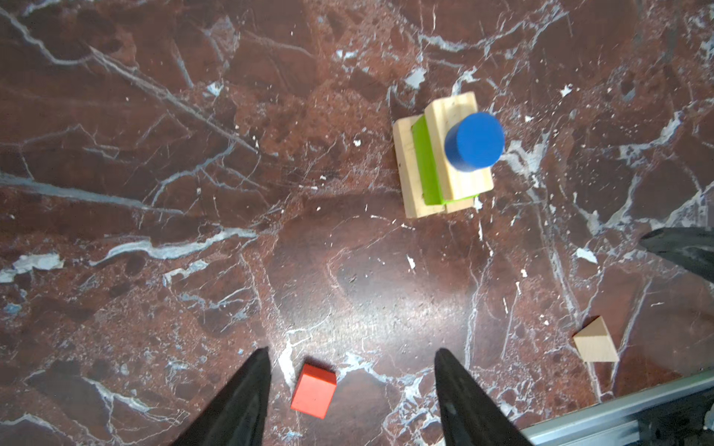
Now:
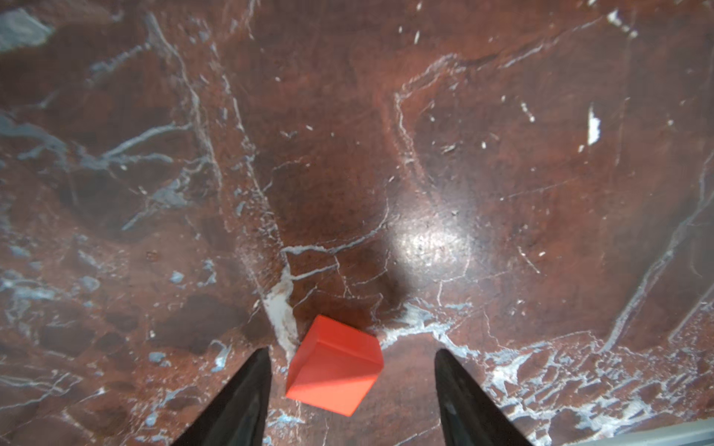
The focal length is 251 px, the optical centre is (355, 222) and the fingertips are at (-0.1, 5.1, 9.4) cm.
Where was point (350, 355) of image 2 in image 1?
[319, 380]
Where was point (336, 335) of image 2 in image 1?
[313, 372]
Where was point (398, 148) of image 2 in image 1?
[331, 283]
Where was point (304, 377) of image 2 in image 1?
[298, 397]
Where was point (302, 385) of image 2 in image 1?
[297, 401]
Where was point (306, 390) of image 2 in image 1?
[300, 403]
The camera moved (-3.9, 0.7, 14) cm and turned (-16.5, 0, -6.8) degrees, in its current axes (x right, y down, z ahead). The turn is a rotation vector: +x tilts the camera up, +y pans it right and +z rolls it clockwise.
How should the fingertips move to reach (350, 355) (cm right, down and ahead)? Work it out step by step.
Match in image 1: (319, 380)
Lens distortion: small, but non-square pixels can throw off triangulation
Estimated depth ≈ 9.7 cm
Right of the camera ≈ -0.2 cm
Down from the camera ≈ 4.8 cm
Offset = (right, down, depth) - fingertips = (-0.2, 4.8, 9.7) - (-0.1, 5.1, 9.4) = (-0.1, -0.3, 0.3) cm
Would closing now pinch that exact spot? yes
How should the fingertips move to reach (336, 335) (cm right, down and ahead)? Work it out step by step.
Match in image 1: (313, 372)
Lens distortion: small, but non-square pixels can throw off triangulation
Estimated depth ≈ 10.0 cm
Right of the camera ≈ -0.8 cm
Down from the camera ≈ 4.2 cm
Offset = (right, down, depth) - fingertips = (-0.8, 4.2, 10.0) - (-0.1, 5.1, 9.4) = (-0.7, -0.9, 0.6) cm
Would closing now pinch that exact spot? maybe
